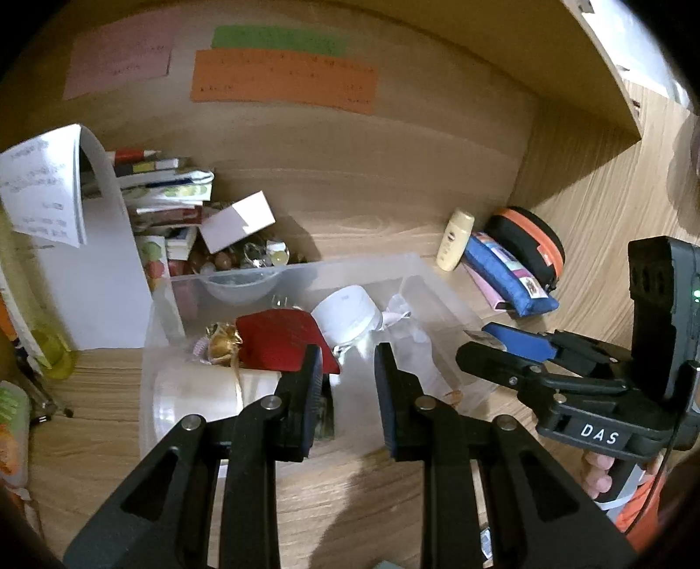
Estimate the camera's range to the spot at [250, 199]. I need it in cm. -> It's roughly 23.1 cm from the lens.
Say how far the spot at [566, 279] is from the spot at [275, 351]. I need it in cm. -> I get 45.0 cm.
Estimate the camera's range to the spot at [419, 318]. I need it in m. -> 0.288 m or so.
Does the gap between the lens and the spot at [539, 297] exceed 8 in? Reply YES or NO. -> YES
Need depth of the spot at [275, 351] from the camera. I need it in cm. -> That's 15.5 cm.
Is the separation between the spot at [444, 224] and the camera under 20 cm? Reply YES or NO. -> NO
